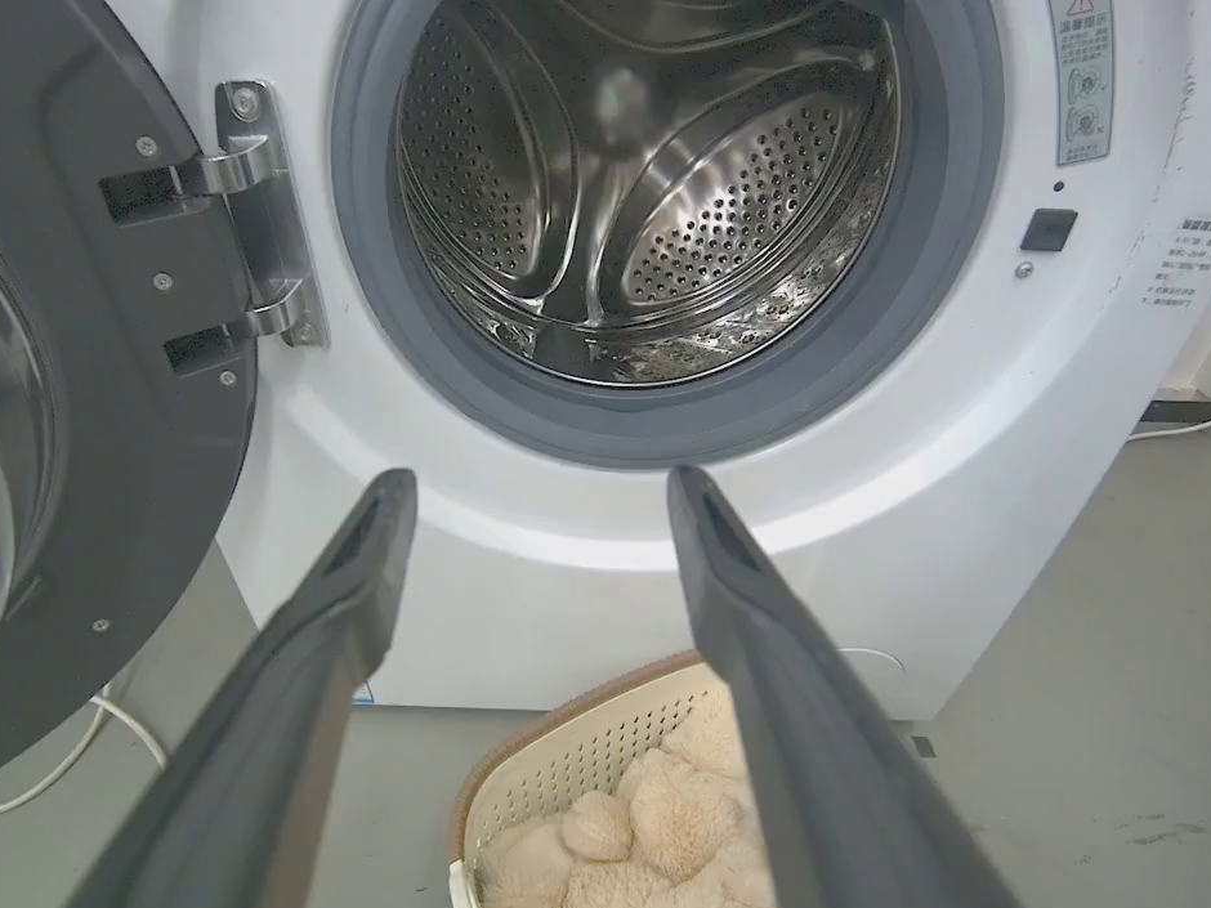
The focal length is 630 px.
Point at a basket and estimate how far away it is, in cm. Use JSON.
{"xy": [564, 761], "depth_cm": 48.8}
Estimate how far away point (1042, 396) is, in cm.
35.9
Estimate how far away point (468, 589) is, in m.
0.488
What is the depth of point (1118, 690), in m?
0.630
